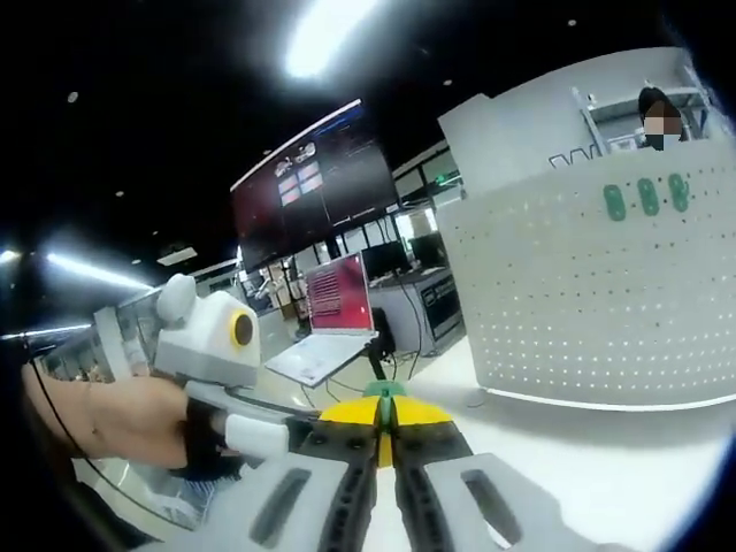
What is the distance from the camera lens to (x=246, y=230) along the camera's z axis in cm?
76.9

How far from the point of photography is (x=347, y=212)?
0.620 metres

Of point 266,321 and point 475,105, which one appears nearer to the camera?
point 475,105

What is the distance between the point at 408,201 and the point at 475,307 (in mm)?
4316

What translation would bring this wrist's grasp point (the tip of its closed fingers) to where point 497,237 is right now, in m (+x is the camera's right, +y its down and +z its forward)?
(0.162, -0.124, 0.207)

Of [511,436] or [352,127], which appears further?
[352,127]

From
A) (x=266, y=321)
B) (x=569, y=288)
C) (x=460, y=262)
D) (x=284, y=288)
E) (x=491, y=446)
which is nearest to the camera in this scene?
(x=569, y=288)

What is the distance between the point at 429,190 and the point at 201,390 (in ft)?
14.153

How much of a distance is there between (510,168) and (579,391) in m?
2.678

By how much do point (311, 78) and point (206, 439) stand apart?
247.9cm

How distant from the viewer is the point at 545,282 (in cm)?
29.1

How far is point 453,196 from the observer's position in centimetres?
365.6

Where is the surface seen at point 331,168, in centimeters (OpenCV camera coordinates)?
(-13.9, -31.5, 60.9)

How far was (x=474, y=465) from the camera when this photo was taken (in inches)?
1.91

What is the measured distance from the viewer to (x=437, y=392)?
19.82 inches

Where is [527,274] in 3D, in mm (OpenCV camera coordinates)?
(212, -12, 312)

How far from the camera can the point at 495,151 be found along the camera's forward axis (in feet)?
7.473

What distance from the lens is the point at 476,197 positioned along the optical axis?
33.9 cm

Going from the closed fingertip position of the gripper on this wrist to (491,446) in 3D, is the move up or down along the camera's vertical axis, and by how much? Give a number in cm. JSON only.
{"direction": "down", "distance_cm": 20.5}

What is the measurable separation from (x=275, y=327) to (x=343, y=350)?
12.663 feet

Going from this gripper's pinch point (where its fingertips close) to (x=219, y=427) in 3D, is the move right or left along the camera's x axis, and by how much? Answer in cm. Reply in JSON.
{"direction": "left", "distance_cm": 9.6}

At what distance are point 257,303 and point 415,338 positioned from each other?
144.78 inches

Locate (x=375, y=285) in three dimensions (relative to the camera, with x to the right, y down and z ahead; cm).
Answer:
(-8.1, 3.7, 286.1)

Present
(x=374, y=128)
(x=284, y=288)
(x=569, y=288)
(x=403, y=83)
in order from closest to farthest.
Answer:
(x=569, y=288) < (x=374, y=128) < (x=403, y=83) < (x=284, y=288)

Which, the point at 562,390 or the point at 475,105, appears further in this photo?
the point at 475,105

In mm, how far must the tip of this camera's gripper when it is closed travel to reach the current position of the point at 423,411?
43

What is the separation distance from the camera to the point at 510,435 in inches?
11.72
